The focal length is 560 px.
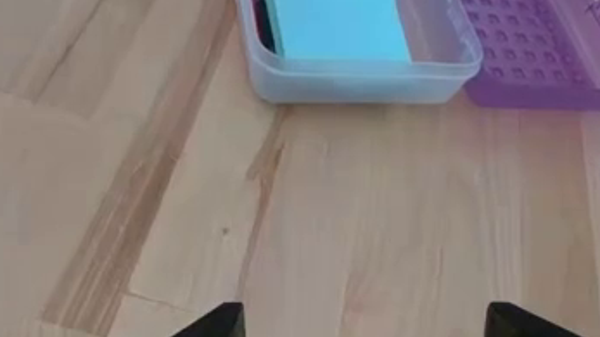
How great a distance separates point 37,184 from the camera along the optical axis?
24.5cm

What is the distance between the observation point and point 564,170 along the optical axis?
0.338 m

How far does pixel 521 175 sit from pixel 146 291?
0.222m

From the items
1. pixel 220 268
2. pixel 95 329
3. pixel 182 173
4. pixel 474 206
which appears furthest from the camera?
pixel 474 206

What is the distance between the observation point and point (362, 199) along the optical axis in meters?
0.286

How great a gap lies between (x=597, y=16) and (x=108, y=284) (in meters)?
0.354

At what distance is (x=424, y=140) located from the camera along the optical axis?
32.2 cm

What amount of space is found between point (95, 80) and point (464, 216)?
0.203m

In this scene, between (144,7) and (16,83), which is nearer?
(16,83)

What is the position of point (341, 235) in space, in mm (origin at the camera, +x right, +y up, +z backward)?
(20, -33, -270)

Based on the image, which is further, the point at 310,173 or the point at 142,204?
the point at 310,173

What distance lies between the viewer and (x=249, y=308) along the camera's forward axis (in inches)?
9.33

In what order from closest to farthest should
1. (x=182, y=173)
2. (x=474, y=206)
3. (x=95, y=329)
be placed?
1. (x=95, y=329)
2. (x=182, y=173)
3. (x=474, y=206)

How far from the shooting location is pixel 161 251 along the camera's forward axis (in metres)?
0.242

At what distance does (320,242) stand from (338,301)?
30 mm

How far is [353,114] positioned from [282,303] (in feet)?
0.405

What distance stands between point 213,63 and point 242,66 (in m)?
0.016

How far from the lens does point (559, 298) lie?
283 millimetres

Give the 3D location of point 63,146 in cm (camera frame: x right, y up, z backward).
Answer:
(-10.8, 1.0, -25.9)

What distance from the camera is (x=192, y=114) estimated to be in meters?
0.289

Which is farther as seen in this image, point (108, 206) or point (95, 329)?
point (108, 206)

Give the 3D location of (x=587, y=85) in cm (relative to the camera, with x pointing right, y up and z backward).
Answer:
(19.0, 5.4, -37.2)

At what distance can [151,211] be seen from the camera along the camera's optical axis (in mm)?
251
